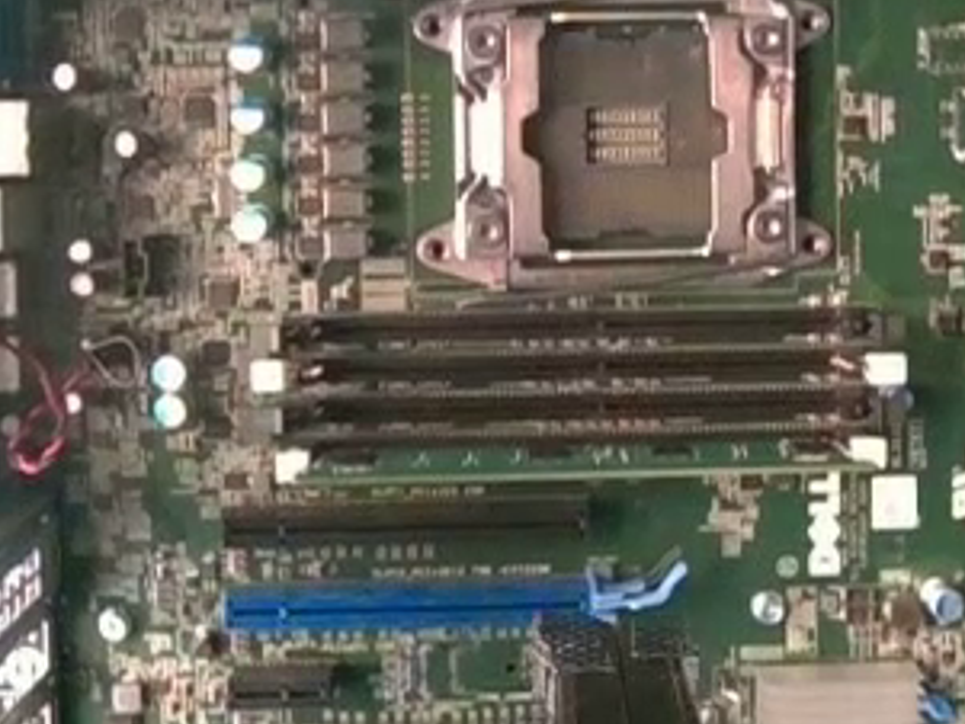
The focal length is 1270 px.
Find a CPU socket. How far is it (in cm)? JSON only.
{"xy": [626, 110], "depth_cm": 31.5}
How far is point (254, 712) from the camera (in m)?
0.318
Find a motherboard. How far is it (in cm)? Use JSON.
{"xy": [540, 152], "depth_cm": 31.4}
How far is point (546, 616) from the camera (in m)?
0.315
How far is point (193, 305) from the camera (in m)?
0.316
